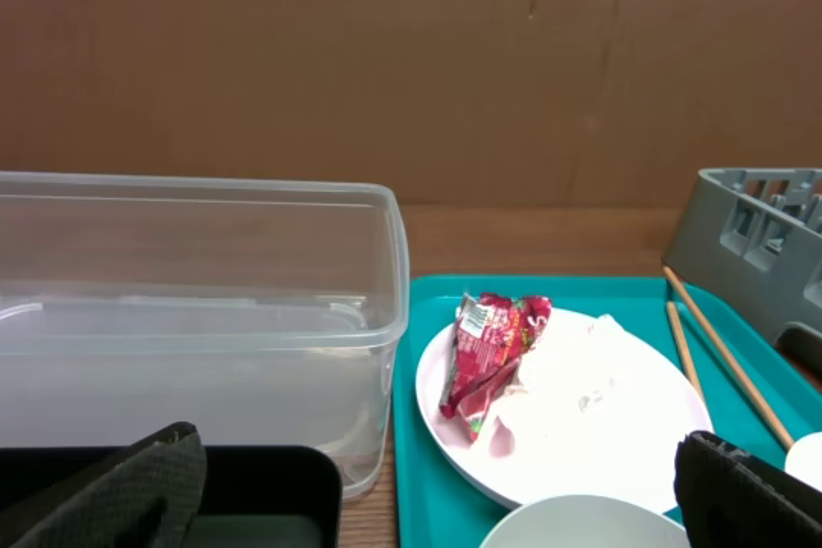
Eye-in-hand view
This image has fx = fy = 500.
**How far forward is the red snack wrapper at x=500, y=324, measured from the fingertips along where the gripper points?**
The red snack wrapper at x=500, y=324: 23.3 cm.

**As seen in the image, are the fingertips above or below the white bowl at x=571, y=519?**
In the image, the fingertips are above the white bowl at x=571, y=519.

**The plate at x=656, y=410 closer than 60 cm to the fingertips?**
yes

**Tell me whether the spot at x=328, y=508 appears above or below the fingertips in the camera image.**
The spot at x=328, y=508 appears below the fingertips in the camera image.

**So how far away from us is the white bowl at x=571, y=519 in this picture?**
The depth is 21.8 cm.

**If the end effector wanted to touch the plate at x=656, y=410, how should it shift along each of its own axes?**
Move 14.4 cm right, 15.4 cm down and 18.6 cm forward.

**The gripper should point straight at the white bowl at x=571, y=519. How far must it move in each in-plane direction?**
Shift it 5.8 cm right and 12.1 cm down.

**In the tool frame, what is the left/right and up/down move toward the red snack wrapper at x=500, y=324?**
Move 4.1 cm right and 11.6 cm down.

